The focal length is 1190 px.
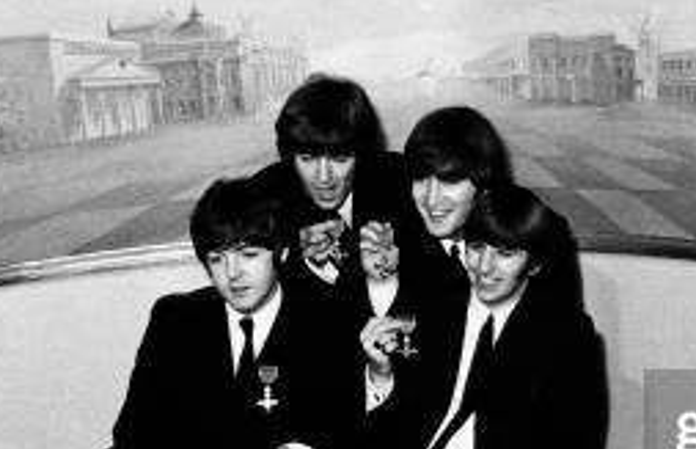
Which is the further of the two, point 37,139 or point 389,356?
point 37,139

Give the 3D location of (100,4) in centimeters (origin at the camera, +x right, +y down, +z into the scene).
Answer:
(-80, -72, 408)

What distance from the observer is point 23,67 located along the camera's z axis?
408 cm

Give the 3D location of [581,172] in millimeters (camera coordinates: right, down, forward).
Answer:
(840, -189, 4237)

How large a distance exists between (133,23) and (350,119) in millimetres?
1229

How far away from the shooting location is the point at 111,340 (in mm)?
4225

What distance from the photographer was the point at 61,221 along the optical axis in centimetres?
418

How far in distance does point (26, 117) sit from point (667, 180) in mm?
2170

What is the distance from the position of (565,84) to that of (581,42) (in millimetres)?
167

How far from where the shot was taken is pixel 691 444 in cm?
412

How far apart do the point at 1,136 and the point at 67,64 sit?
1.05 feet

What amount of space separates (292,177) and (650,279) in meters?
1.37

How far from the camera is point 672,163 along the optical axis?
4061 mm

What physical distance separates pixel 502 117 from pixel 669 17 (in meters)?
0.72

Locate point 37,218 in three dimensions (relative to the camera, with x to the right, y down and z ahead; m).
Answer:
(-1.03, -0.02, 4.15)

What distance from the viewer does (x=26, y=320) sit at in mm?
4126

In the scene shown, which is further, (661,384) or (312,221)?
(661,384)

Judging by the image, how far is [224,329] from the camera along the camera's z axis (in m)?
2.99

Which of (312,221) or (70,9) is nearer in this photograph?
(312,221)

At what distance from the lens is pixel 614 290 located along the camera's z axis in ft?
13.4

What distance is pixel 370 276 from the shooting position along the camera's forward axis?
3424 millimetres
